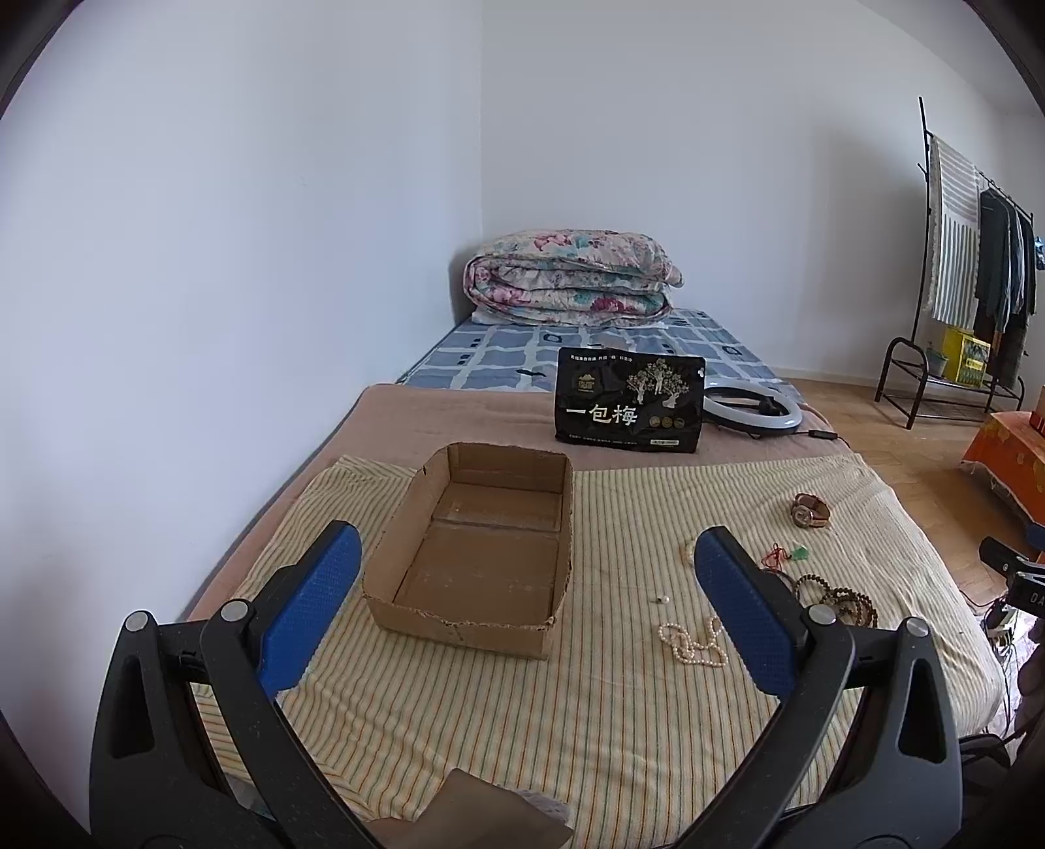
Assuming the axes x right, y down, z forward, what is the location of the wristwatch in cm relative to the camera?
(40.4, 14.0, 44.7)

